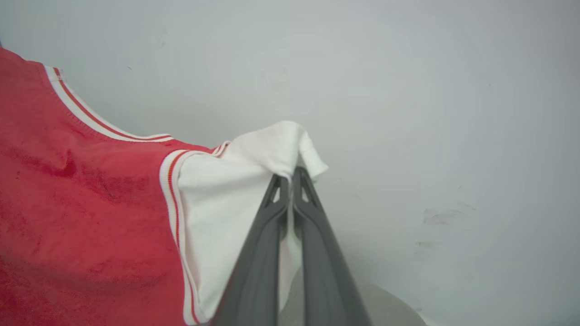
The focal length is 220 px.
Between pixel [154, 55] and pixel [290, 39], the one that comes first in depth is pixel [290, 39].
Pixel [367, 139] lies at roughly 46.0 centimeters from the camera.
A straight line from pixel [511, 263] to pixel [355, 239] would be 35.7 centimeters long.
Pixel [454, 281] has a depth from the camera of 57.2 centimeters.
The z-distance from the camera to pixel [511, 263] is 49.8 centimeters.
